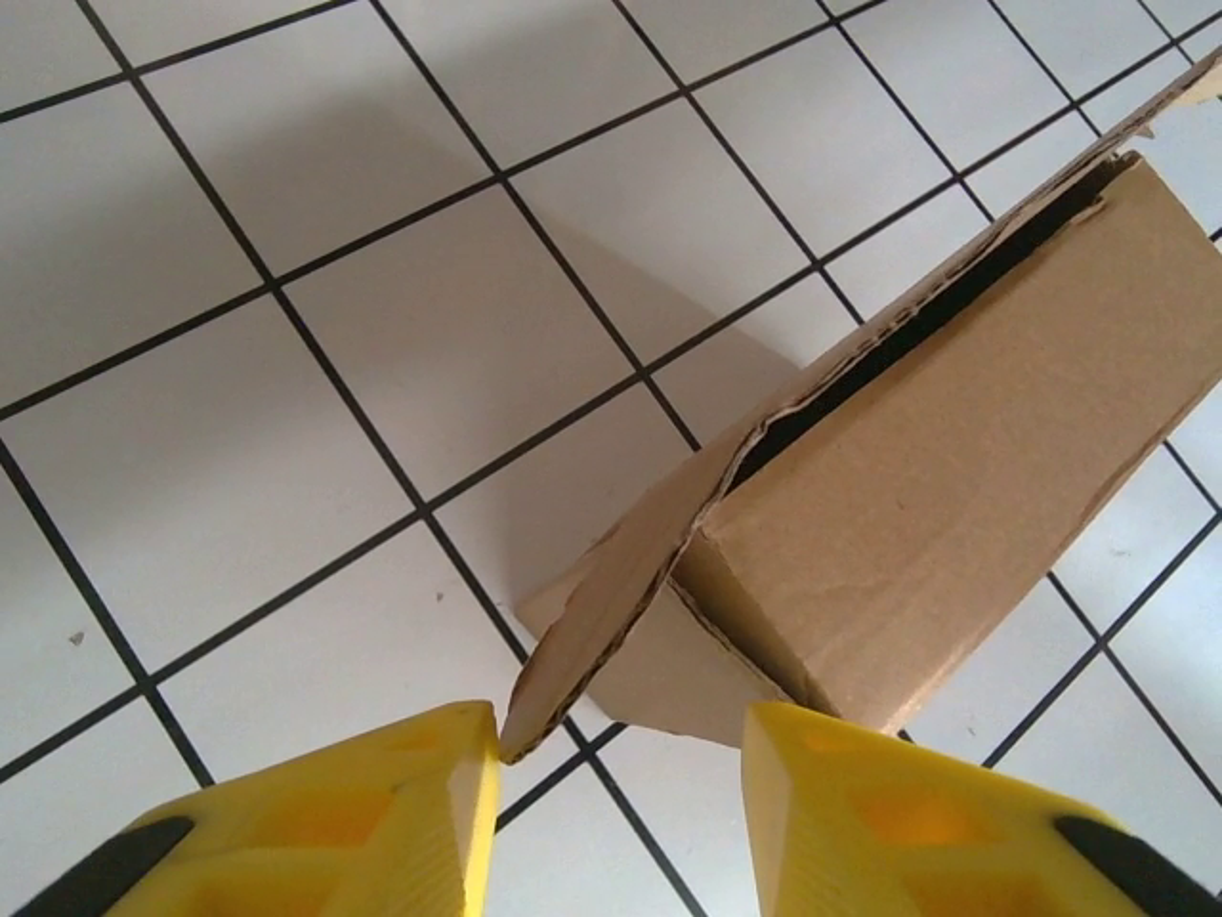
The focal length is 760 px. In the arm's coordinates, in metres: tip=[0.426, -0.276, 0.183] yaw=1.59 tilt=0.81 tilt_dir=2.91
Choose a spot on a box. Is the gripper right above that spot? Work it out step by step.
Box: at (955, 440)
Spot straight below the gripper: (486, 719)
Offset right in the image ≈ 0.067 m
Offset up in the image ≈ 0.050 m
Image right, in the arm's axes = (cos(yaw), sin(yaw)) = (cos(1.59), sin(1.59)) = (-0.019, 1.000)
Image up, in the arm's axes = (-sin(yaw), cos(yaw)) = (-1.000, -0.019)
Move = offset right × image right + offset up × image up = 0.067 × (-0.019, 1.000) + 0.050 × (-1.000, -0.019) = (-0.051, 0.066) m
New position = tip + move = (0.426, -0.276) + (-0.051, 0.066) = (0.375, -0.210) m
Length of the move = √((-0.051)² + 0.066²) = 0.083 m
Lined up (within 0.02 m)? 0.083 ≥ 0.02, so no
